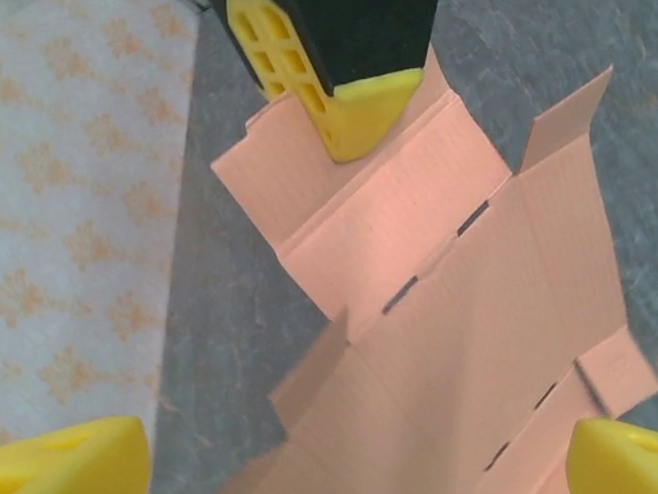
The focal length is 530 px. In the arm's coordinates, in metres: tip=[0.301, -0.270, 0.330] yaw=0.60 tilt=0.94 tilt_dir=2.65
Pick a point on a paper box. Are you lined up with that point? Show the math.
Paper box: pixel (460, 275)
Going straight down, the gripper lands at: (619, 434)
Gap right in the picture ~ -0.024 m
Gap up in the picture ~ 0.065 m
Picture right, in the arm's axes = (cos(yaw), sin(yaw)) = (cos(0.60), sin(0.60)) = (0.825, 0.565)
Picture up, in the arm's axes = (-sin(yaw), cos(yaw)) = (-0.565, 0.825)
Move = gap right * picture right + gap up * picture up = -0.024 * (0.825, 0.565) + 0.065 * (-0.565, 0.825) = (-0.057, 0.040) m
New position = tip + move = (0.301, -0.270) + (-0.057, 0.040) = (0.244, -0.230) m
Length of the move = sqrt((-0.057)**2 + 0.040**2) = 0.070 m
Lined up (within 0.02 m)? 0.070 >= 0.02, so no
